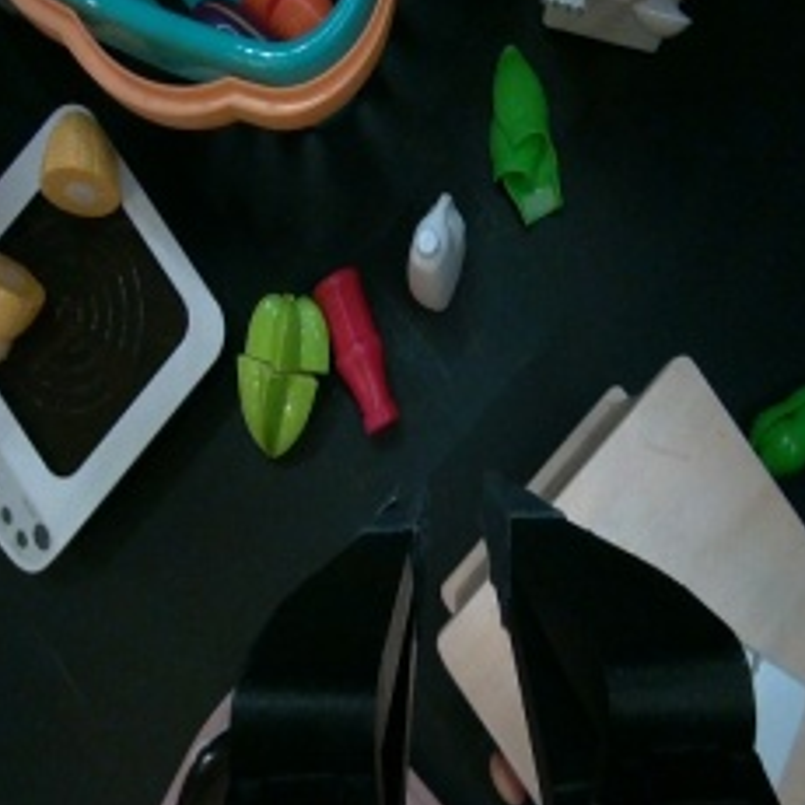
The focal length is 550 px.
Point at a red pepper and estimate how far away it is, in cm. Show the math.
Position in the image: (358, 348)
Edge pixels: (333, 358), (384, 343)
Apparent size = √((384 − 333)² + (358 − 343)²) = 53 px
Real size ≈ 3.2 cm
Distance from the camera = focal length × real size / apparent size = 550 × 3.2 / 53 = 33.2 cm
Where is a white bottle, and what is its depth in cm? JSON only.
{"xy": [435, 250], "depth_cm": 29.3}
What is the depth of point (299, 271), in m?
0.36
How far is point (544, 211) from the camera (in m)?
0.35
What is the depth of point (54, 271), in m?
0.34
